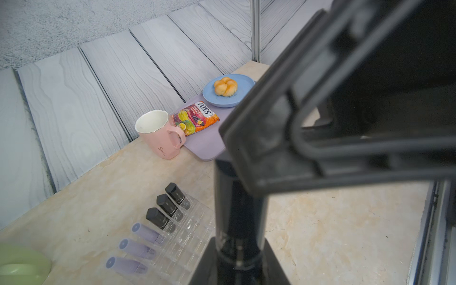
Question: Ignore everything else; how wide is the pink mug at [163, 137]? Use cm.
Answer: About 7.4 cm

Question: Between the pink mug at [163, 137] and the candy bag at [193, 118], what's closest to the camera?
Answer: The pink mug

